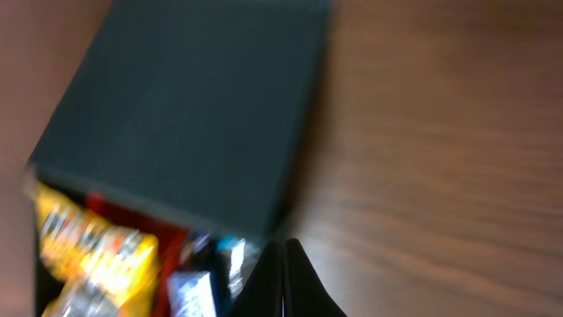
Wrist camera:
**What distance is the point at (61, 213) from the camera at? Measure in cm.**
22 centimetres

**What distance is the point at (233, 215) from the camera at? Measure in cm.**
18 centimetres

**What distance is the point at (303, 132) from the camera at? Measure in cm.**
24 centimetres

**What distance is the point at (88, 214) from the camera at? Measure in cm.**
22 centimetres

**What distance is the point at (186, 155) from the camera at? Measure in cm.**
20 centimetres

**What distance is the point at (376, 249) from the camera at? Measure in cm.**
24 centimetres

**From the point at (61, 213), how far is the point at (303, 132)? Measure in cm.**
20 centimetres

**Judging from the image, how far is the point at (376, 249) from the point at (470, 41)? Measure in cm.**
17 centimetres

